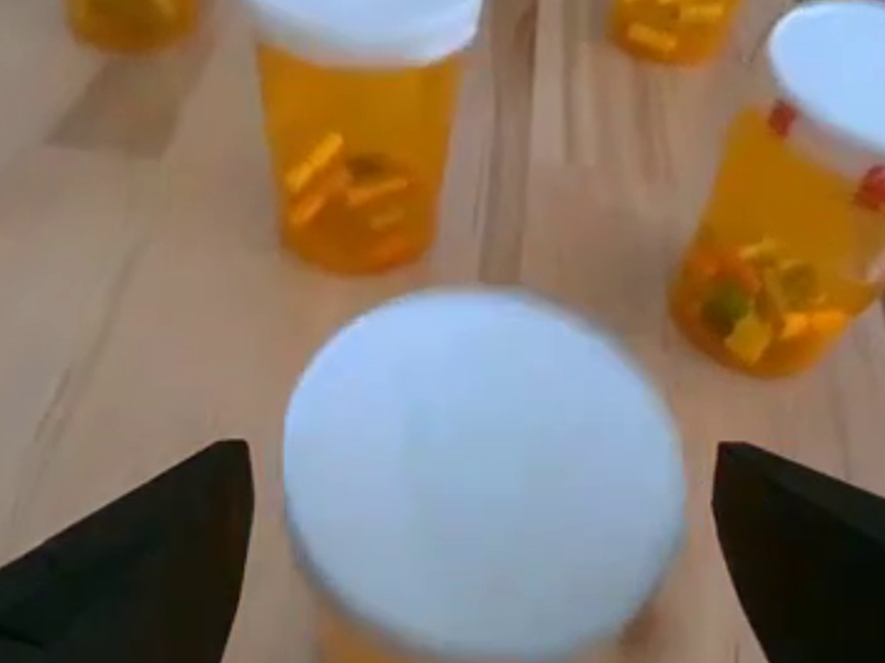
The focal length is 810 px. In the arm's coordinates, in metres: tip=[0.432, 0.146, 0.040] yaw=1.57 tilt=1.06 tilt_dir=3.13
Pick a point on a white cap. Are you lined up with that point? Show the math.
White cap: pixel (484, 479)
Where the gripper would land if lowered vertically: (496, 472)
Gap right in the picture ≈ -0.004 m
Gap up in the picture ≈ -0.012 m
Picture right, in the arm's axes = (cos(yaw), sin(yaw)) = (cos(1.57), sin(1.57)) = (0.001, 1.000)
Picture up, in the arm's axes = (-sin(yaw), cos(yaw)) = (-1.000, 0.001)
Move = gap right · picture right + gap up · picture up = -0.004 · (0.001, 1.000) + (-0.012) · (-1.000, 0.001) = (0.012, -0.004) m
New position = tip + move = (0.432, 0.146) + (0.012, -0.004) = (0.444, 0.142) m
Length of the move = √(0.012² + (-0.004)²) = 0.013 m
Lined up (within 0.02 m)? 0.013 < 0.02, so yes
